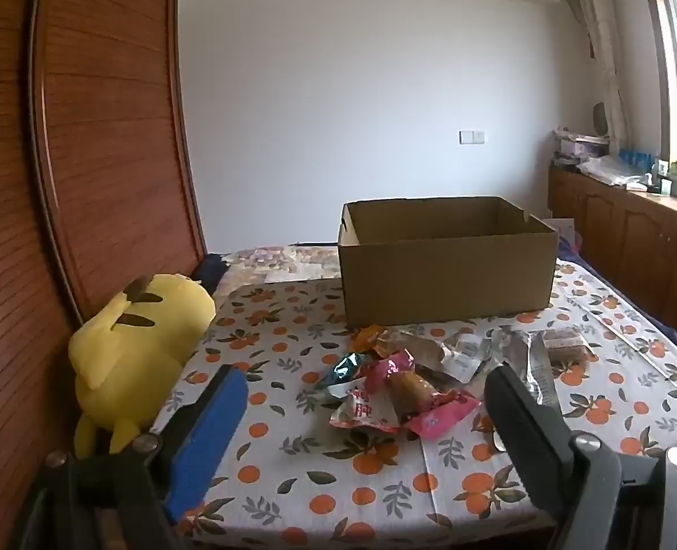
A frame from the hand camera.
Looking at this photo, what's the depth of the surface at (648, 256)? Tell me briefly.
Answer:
The estimated depth of the surface at (648, 256) from the camera is 119 cm.
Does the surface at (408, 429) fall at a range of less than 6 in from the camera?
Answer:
no
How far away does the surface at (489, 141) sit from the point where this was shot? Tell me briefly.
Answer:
The surface at (489, 141) sits 203 cm from the camera.
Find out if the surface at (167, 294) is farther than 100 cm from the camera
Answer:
no
